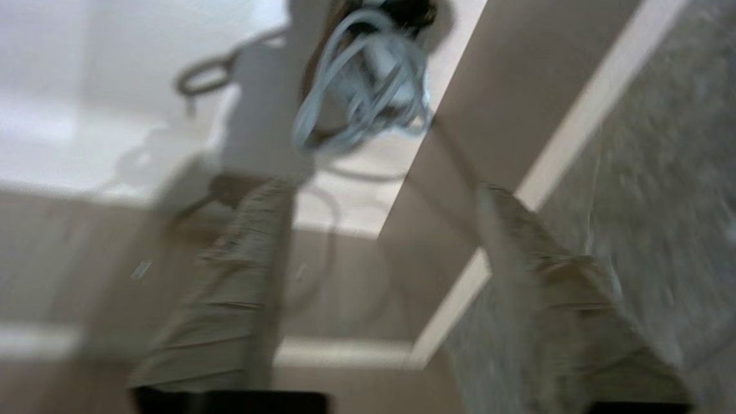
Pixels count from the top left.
1. So how far away from us is the spot at (495,73) in this picture in metres?
0.250 m
2. is the spot at (138,94) closer than 0.6 m to the camera
yes
3. distance from camera to the spot at (18,235) in metres?
0.255 m
4. From the viewpoint of this shot, is the spot at (24,205) under 0.6 m away?
yes
5. How far do you reckon the spot at (495,73) is from the spot at (18,235) in metres?
0.316 m
6. The spot at (114,256) — depth in metres?
0.260 m
7. Is the spot at (67,36) nearer than 0.35 m to the camera or not?
yes
8. Calculate the distance from the spot at (138,94) to the spot at (114,256). Report lengths in metres.
0.108 m
